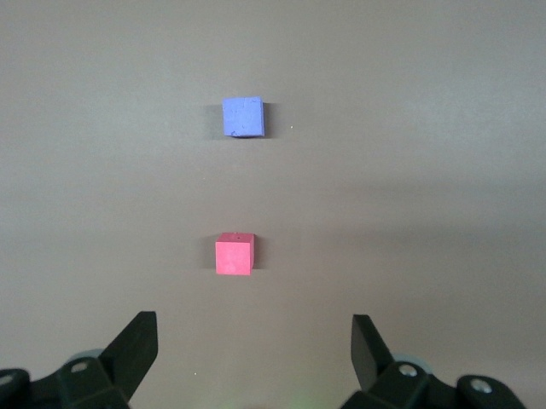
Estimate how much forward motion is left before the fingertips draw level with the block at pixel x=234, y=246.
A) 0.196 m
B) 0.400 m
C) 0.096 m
B) 0.400 m
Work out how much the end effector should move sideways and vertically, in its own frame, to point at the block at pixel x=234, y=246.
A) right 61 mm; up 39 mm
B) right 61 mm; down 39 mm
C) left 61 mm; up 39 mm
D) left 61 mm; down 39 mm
D) left 61 mm; down 39 mm
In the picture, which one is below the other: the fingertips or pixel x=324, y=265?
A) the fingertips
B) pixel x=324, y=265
A) the fingertips
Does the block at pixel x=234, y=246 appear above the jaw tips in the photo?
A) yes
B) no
A) yes
